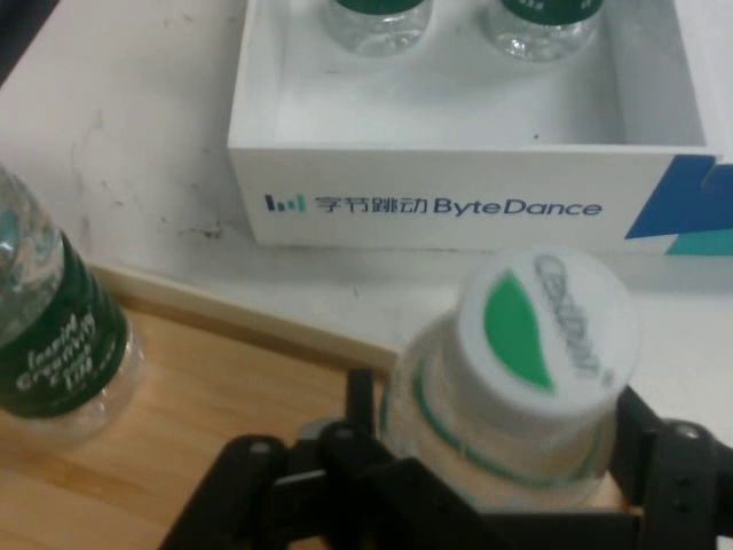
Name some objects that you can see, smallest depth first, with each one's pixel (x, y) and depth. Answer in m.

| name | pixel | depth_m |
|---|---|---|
| wooden tray | [217, 372] | 0.311 |
| white cardboard box | [451, 140] | 0.369 |

